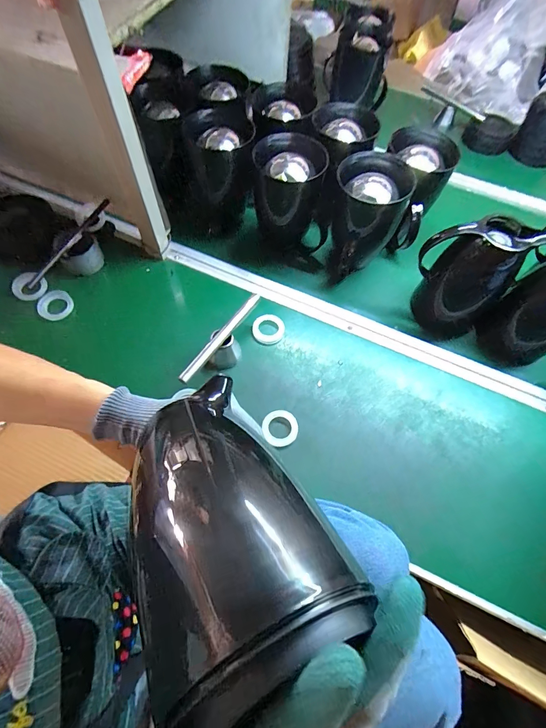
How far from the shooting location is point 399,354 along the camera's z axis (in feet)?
2.093

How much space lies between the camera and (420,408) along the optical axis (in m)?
0.587

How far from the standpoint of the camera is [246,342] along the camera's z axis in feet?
2.042

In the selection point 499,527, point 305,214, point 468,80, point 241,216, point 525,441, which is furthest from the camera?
point 468,80

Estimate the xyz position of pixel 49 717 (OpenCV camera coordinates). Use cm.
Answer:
(-17.4, 27.6, 26.7)

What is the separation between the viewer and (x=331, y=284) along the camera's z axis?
73.7cm

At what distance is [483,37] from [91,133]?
1.759 meters

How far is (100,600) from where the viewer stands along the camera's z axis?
1.098 feet

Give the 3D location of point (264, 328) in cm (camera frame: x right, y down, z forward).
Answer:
(-1.5, -6.6, 63.1)

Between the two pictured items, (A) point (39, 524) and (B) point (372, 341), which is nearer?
(A) point (39, 524)

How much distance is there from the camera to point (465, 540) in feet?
1.634

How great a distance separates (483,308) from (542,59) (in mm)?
1461

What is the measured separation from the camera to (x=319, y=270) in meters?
0.717

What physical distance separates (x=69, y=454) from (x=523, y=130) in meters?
1.353

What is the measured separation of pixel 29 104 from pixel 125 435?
0.612m

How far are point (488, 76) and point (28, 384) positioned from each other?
1980 mm

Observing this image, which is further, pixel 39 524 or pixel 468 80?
pixel 468 80

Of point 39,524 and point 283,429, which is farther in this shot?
point 283,429

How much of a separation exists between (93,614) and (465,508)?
502 millimetres

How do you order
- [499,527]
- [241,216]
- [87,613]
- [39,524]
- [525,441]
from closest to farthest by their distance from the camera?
[87,613] < [39,524] < [499,527] < [525,441] < [241,216]

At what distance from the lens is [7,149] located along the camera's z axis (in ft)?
2.312

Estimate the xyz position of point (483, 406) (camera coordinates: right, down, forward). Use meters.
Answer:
(0.368, 0.075, 0.599)

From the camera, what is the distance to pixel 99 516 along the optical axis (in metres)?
0.423
